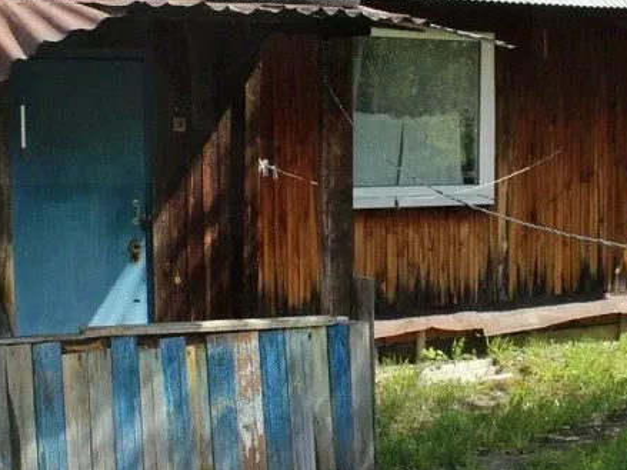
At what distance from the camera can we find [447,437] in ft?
26.8

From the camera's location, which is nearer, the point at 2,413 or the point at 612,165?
the point at 2,413

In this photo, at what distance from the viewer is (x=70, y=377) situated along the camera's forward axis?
18.4ft

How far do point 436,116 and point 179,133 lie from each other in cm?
328

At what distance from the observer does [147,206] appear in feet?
25.6

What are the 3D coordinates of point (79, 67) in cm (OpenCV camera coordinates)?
(-127, -91, 749)

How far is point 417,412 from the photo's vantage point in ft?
29.2

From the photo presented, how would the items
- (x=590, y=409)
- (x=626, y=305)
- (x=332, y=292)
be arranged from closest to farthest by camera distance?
(x=332, y=292) → (x=590, y=409) → (x=626, y=305)

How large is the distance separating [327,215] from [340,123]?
1.55 feet

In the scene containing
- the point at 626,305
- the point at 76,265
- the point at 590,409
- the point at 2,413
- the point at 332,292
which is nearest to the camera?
the point at 2,413

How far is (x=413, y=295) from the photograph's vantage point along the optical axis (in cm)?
1054

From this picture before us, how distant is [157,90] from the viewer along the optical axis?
7696 mm

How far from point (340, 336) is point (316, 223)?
384 centimetres

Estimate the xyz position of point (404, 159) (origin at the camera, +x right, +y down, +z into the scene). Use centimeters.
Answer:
(70, -58, 1045)

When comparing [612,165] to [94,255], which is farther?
[612,165]

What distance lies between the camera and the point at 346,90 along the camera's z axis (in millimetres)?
8709

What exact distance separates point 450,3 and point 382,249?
1.90 m

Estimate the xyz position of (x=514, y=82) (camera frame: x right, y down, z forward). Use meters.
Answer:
(1.61, -1.22, 10.95)

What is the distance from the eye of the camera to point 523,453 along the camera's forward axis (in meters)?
8.13

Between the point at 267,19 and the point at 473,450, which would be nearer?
the point at 267,19

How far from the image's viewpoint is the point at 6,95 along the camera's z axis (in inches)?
291

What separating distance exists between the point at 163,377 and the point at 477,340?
5.26m

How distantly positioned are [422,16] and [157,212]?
3.09m
